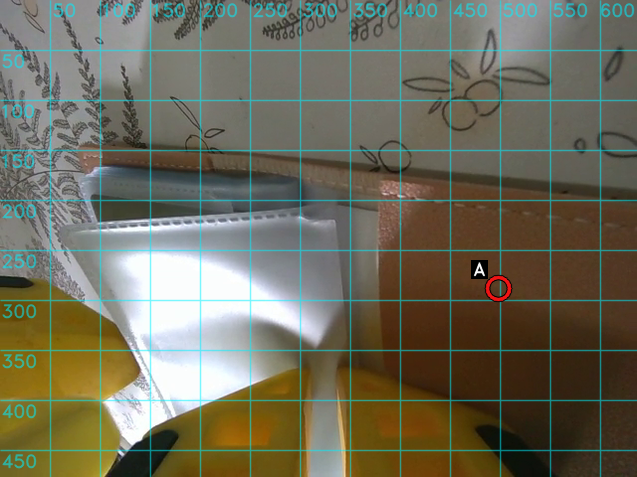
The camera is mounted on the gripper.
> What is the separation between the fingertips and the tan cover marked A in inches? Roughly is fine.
2 in.
